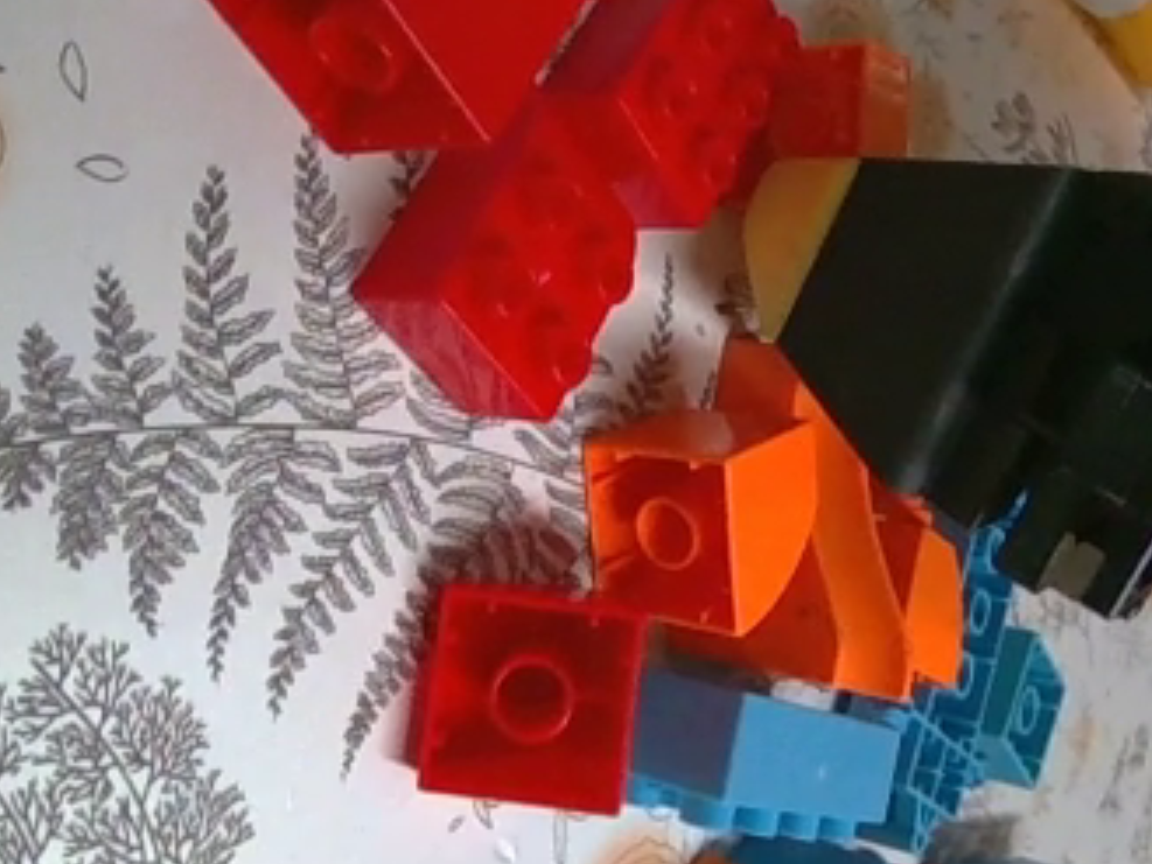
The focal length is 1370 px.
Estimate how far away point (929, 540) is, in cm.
28.7
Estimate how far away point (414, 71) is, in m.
0.176
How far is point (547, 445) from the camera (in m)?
0.239
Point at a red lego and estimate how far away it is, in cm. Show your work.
Pixel: (526, 697)
Edges: (422, 681), (633, 712)
Span in pixels = sqrt((633 - 422)^2 + (712 - 681)^2) = 213 px
Actual span: about 3.3 cm
Distance = focal length * actual span / span in pixels = 1370 * 3.3 / 213 = 21.2 cm
